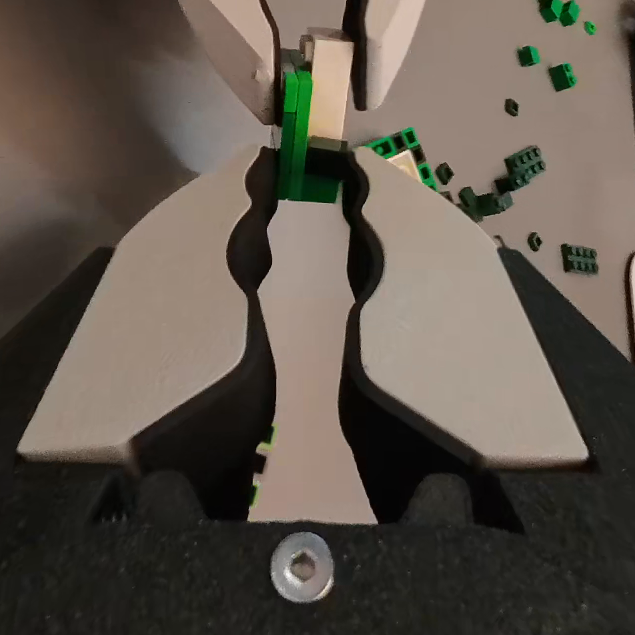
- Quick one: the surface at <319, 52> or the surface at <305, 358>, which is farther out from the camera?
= surface at <305, 358>
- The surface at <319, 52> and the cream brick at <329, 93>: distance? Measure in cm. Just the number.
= 1.0
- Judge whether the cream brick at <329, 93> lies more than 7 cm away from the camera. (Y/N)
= Y.
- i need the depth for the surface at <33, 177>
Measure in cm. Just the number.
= 14.3
